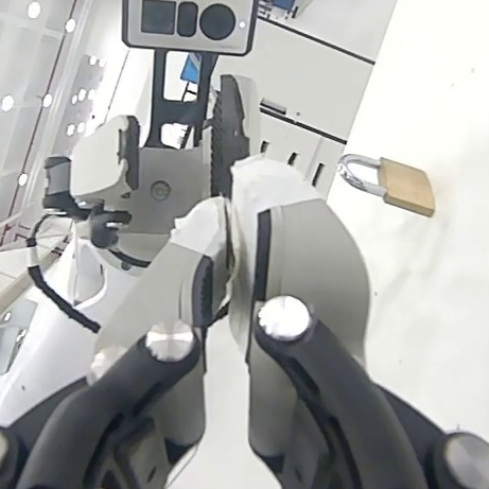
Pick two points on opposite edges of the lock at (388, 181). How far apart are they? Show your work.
Physical span ~ 6.5 cm
Endpoints: (338, 164), (434, 197)
Span in pixels = sqrt((434 - 338)**2 + (197 - 164)**2) = 102 px
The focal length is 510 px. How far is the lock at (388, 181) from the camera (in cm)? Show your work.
Distance from the camera = focal length * physical span / span in pixels = 510 * 6.5 / 102 = 32.5 cm
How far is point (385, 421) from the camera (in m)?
0.071
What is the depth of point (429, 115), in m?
0.374
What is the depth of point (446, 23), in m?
0.394
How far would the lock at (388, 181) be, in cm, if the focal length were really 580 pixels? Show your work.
Distance from the camera = focal length * physical span / span in pixels = 580 * 6.5 / 102 = 37.0 cm
